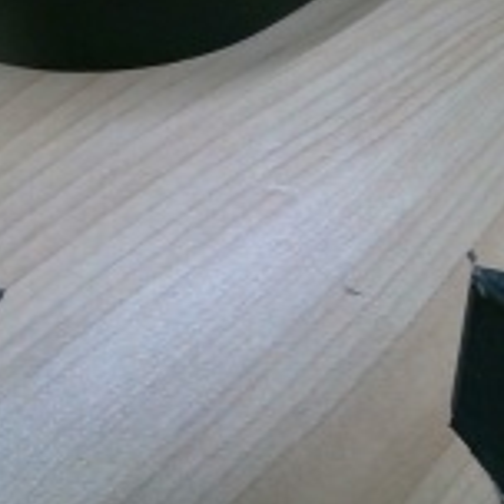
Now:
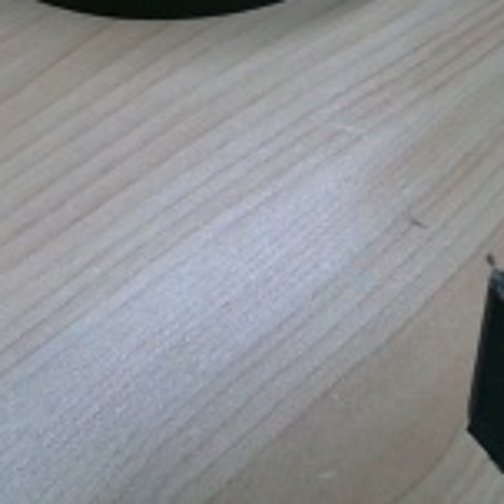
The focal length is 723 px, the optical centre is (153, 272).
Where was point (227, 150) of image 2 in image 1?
[156, 214]
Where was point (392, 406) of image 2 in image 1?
[323, 496]
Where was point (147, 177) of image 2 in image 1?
[72, 245]
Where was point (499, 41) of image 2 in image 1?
[438, 91]
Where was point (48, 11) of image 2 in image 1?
out of view
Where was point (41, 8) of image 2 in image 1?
out of view
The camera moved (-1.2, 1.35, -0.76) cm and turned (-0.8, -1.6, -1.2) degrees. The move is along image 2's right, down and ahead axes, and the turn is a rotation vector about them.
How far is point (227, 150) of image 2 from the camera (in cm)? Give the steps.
Same point in image 1: (156, 214)
Lens distortion: small
Corrected for the turn = (156, 214) rotated by (0.8, 1.6, 1.2) degrees = (178, 204)
Disparity in y = 204 - 150 = 54 px
Pixels from centre = 204 - 272 = -68 px
Depth = (focal length · move down - pixels from centre · move ahead) / disparity = (723 · 1.35 - (-68) · (-0.76)) / 54 = (976.05 - 51.68) / 54 = 924.37 / 54 = 17.1 cm
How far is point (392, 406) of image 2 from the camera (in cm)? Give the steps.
Same point in image 1: (323, 496)
Lens distortion: small
Corrected for the turn = (323, 496) rotated by (0.8, 1.6, 1.2) degrees = (339, 490)
Disparity in y = 490 - 406 = 84 px
Pixels from centre = 490 - 272 = 218 px
Depth = (focal length · move down - pixels from centre · move ahead) / disparity = (723 · 1.35 - 218 · (-0.76)) / 84 = (976.05 - (-165.68)) / 84 = 1141.73 / 84 = 13.6 cm
